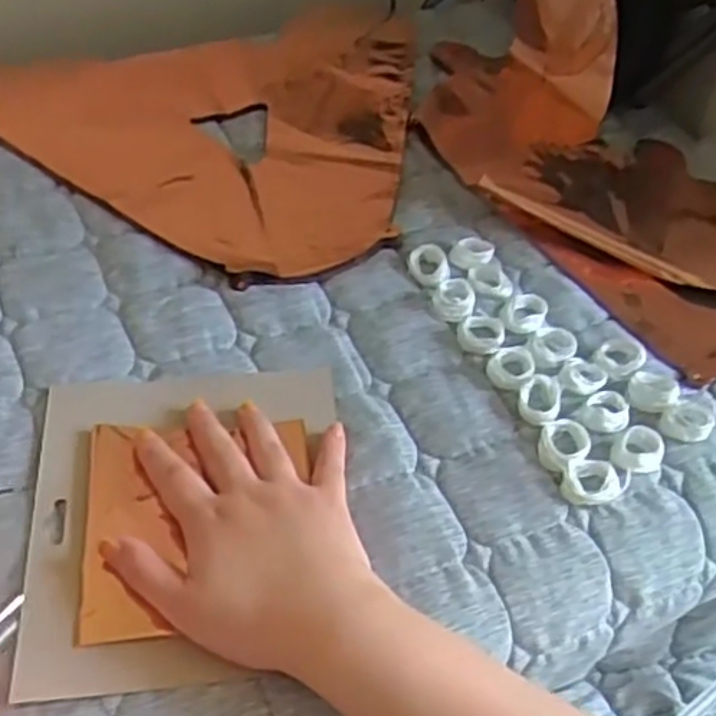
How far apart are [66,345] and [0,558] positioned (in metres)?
0.15

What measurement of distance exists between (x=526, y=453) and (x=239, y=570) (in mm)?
185

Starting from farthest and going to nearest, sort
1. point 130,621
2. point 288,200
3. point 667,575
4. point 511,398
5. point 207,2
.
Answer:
point 207,2 → point 288,200 → point 511,398 → point 667,575 → point 130,621

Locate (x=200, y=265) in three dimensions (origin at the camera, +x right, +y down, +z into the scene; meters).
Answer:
(-0.105, -0.062, 0.602)

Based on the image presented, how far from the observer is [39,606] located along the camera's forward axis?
428 millimetres

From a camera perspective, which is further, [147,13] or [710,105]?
[147,13]

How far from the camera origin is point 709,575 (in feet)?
1.59

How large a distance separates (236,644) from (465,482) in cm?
16.2

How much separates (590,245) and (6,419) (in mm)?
398

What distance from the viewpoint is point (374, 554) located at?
45.9 cm

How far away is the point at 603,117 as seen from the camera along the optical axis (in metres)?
0.72

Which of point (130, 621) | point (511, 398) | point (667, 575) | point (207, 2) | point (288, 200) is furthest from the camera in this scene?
point (207, 2)

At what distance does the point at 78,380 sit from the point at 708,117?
52.9cm

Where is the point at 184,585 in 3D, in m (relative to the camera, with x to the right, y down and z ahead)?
(-0.082, 0.108, 0.410)

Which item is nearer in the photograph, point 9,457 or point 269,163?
point 9,457

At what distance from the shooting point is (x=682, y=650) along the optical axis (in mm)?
631

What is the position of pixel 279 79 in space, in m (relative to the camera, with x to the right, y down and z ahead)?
(-0.063, -0.227, 0.740)

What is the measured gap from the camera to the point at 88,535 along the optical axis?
1.491ft

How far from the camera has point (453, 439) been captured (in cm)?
50.9

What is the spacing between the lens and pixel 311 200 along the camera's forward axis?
64.5 cm

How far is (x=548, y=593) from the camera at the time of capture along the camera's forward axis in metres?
0.45

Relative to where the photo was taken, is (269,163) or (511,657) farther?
(269,163)

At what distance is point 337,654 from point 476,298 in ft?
0.90
